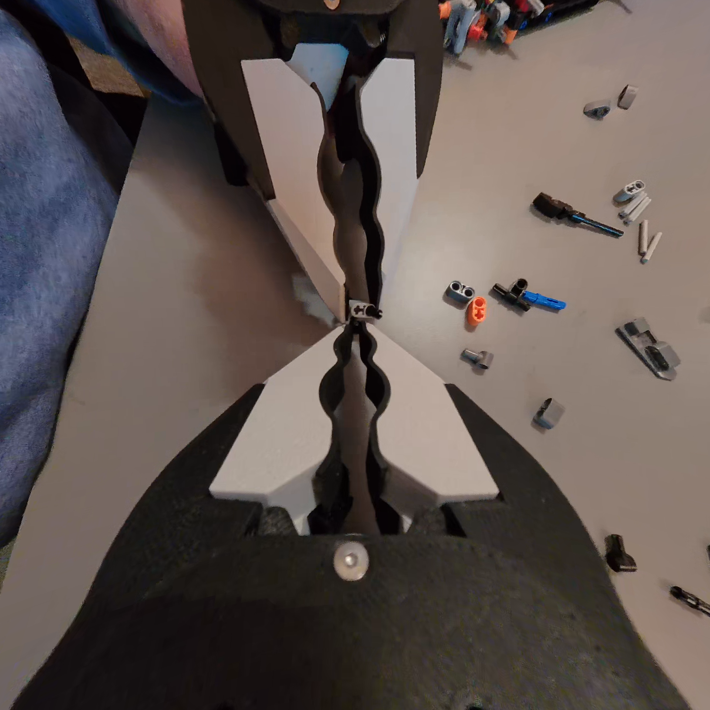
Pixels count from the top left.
Question: Can you tell how far pixel (550, 108) is from the camera?
Answer: Approximately 21.6 cm.

Question: I'd like to know which is nearer the camera: pixel (558, 324) or pixel (372, 3).
Answer: Pixel (372, 3).

Question: How far from pixel (570, 270) is pixel (372, 3)?
Answer: Approximately 16.6 cm.

Question: Pixel (348, 350) is how far from the camera?
Answer: Approximately 12.6 cm.

